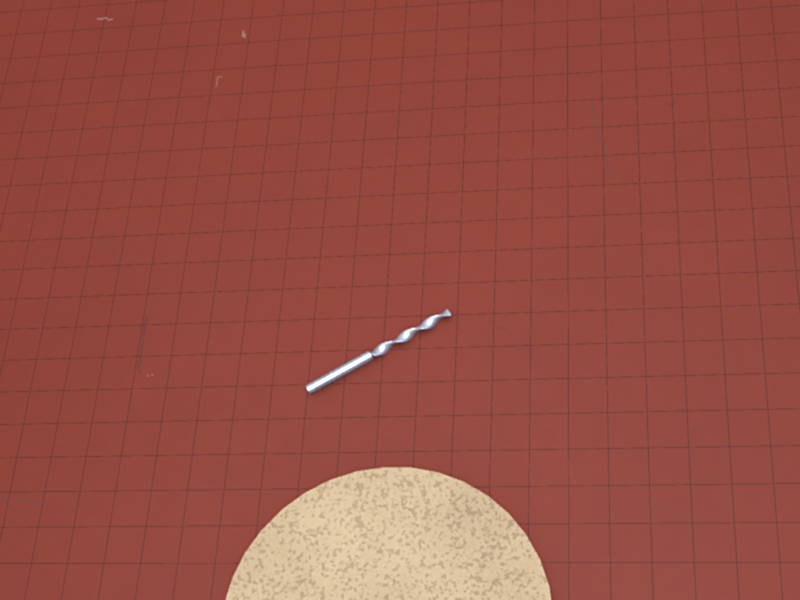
Input: From the viewpoint of this shot, is pixel <325, 521> under 20 centimetres away? Yes or no?
Output: no
Input: Next: depth of pixel <94, 170> minus depth of pixel <455, 583>.
Output: about 10.2 centimetres
Input: 60 centimetres — is pixel <374, 514> closer than that to the camera? Yes or no?
Output: yes
Input: Compute the depth of pixel <327, 302> in camera coordinates.
Output: about 46.8 centimetres
Input: How far is pixel <346, 561> from me, looking through this camera?
Output: about 41.8 centimetres
Input: i need the depth for pixel <761, 337>
Output: about 43.5 centimetres
Input: Distance of pixel <327, 302> relative to pixel <346, 561>?
Output: about 9.2 centimetres
